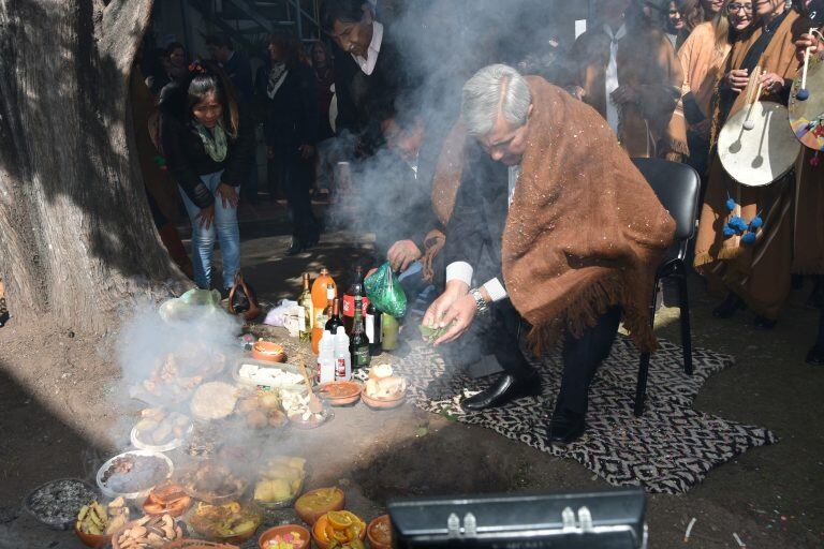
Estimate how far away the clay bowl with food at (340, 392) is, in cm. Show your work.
Endpoints: (317, 393), (362, 391)
Actual size ≈ 30.9 cm
Apparent size = sqrt((362 - 317)^2 + (393 - 391)^2) = 45 px
Focal length ≈ 620 px
Distance = focal length * actual size / apparent size = 620 * 30.9 / 45 = 425.7 cm
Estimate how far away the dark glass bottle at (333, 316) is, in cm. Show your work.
Endpoints: (339, 300), (332, 334)
Actual size ≈ 24.9 cm
Apparent size = sqrt((339 - 332)^2 + (334 - 300)^2) = 35 px
Distance = focal length * actual size / apparent size = 620 * 24.9 / 35 = 441.1 cm
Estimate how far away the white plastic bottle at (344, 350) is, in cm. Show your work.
Endpoints: (341, 325), (343, 380)
Actual size ≈ 39.3 cm
Apparent size = sqrt((343 - 341)^2 + (380 - 325)^2) = 55 px
Distance = focal length * actual size / apparent size = 620 * 39.3 / 55 = 443.0 cm
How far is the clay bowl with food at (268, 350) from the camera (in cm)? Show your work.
Endpoints: (251, 349), (286, 354)
Actual size ≈ 25.9 cm
Apparent size = sqrt((286 - 251)^2 + (354 - 349)^2) = 35 px
Distance = focal length * actual size / apparent size = 620 * 25.9 / 35 = 458.8 cm
